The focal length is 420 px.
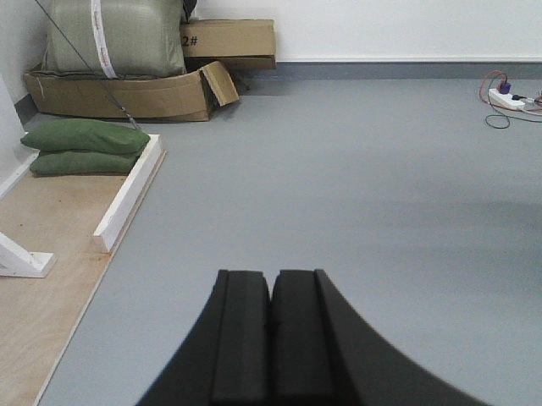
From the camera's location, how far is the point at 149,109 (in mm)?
2110

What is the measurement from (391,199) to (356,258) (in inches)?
14.25

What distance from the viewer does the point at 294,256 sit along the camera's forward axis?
4.515 feet

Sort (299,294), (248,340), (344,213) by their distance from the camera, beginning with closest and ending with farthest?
1. (248,340)
2. (299,294)
3. (344,213)

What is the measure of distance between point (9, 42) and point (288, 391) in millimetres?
2458

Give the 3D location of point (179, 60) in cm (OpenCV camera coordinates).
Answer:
(-43.6, -61.9, 201.4)

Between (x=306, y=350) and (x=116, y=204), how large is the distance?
147.5 cm

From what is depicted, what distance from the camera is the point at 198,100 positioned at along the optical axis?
2.103 meters

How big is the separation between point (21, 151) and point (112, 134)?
44.5 cm

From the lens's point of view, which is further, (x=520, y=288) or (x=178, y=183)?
(x=178, y=183)

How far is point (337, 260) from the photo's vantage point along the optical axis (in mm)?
1358

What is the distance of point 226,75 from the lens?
2259 millimetres

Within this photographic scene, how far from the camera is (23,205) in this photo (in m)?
1.613

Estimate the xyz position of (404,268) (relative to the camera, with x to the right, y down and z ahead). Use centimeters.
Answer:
(42.2, 25.0, 132.4)

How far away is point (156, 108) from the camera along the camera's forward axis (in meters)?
2.102

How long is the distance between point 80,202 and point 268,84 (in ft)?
4.508

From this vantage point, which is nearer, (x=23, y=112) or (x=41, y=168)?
(x=41, y=168)

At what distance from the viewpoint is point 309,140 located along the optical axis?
78.36 inches

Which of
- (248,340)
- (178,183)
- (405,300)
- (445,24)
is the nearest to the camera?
(248,340)

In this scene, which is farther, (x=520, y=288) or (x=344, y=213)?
(x=344, y=213)

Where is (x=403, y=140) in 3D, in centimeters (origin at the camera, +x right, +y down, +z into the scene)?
(62.4, -22.8, 196.8)

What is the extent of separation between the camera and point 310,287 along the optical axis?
0.126 m

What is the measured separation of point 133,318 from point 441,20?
220.9 centimetres
